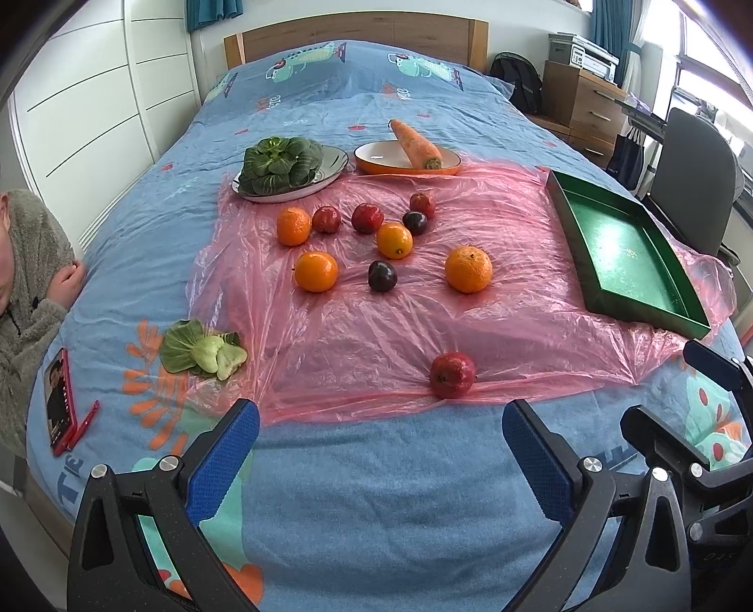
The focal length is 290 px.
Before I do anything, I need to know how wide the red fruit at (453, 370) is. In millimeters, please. It's about 33 millimeters across.
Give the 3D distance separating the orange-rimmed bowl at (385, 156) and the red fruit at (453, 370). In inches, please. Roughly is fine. They're about 16 inches apart.
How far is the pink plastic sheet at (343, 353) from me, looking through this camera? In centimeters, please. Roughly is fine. Around 22 centimeters.
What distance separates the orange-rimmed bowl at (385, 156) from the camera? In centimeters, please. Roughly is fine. Close to 45 centimeters.
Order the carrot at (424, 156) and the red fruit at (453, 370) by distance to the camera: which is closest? The red fruit is closest.
